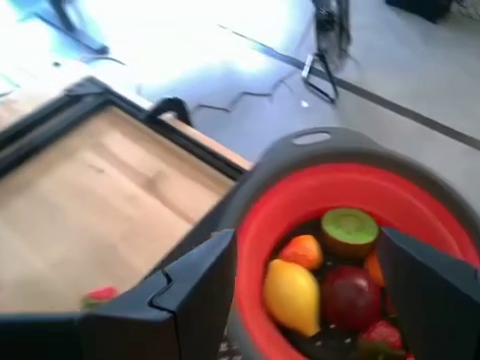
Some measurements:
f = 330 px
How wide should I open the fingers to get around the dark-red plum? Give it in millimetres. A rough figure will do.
roughly 45 mm

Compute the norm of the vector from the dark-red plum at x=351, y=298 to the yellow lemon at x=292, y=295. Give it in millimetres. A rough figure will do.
roughly 44 mm

